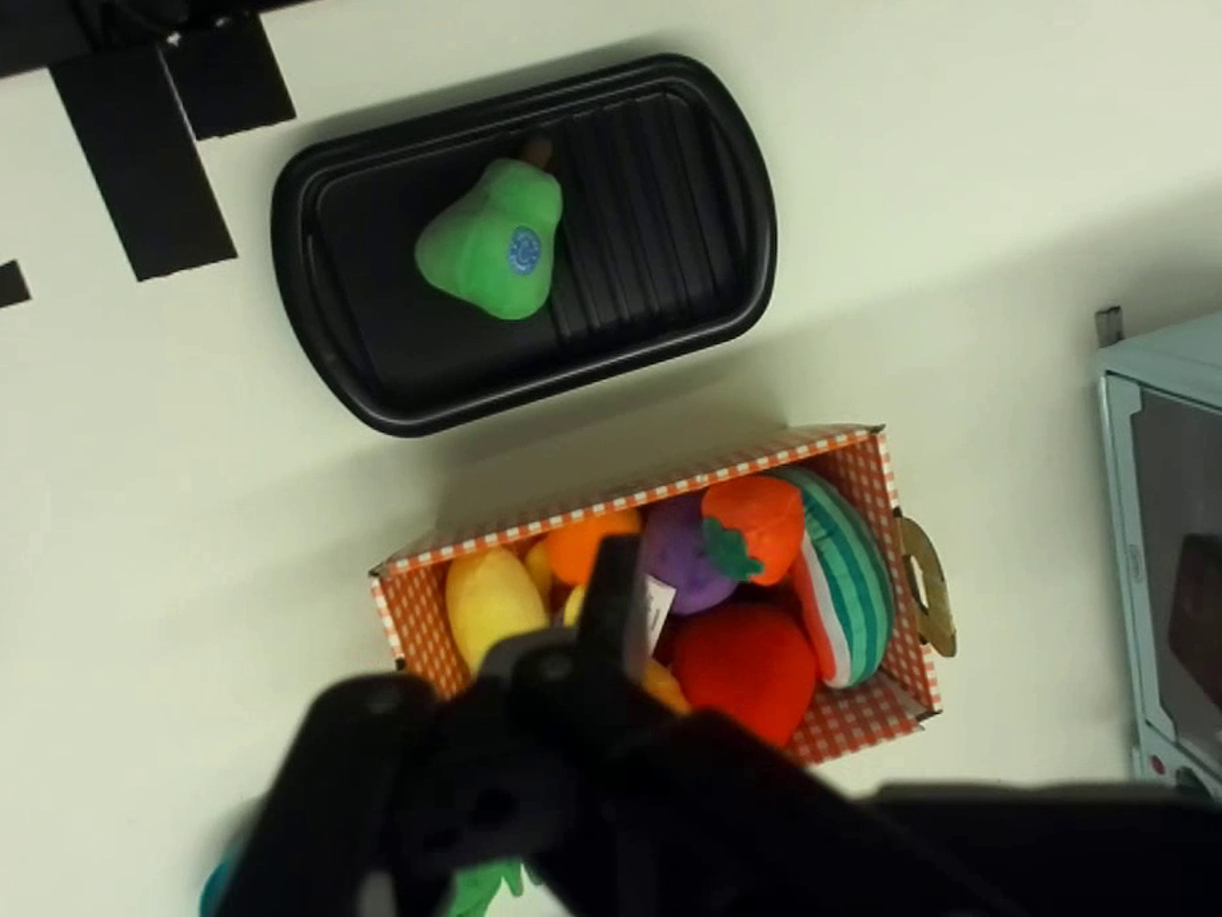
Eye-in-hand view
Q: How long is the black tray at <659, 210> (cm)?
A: roughly 26.0 cm
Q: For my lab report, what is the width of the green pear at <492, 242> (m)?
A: roughly 0.077 m
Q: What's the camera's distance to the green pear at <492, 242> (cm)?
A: roughly 46.9 cm
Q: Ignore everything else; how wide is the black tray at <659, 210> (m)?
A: roughly 0.157 m
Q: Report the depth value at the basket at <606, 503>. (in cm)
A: roughly 48.4 cm
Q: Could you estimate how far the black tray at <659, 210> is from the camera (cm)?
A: roughly 54.1 cm
